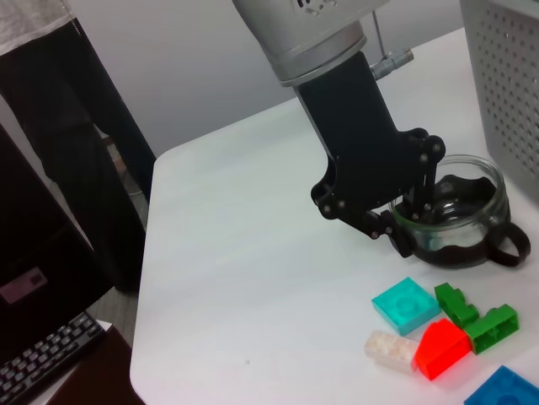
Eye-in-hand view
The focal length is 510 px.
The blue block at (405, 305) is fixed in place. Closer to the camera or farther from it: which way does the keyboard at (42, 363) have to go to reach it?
Closer

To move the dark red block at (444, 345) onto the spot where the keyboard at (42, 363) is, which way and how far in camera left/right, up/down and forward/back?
42.3 centimetres to the left / 14.0 centimetres down / 42.3 centimetres forward

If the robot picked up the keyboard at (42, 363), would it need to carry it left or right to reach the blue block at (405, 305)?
Right

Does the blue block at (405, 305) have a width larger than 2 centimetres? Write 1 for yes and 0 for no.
1

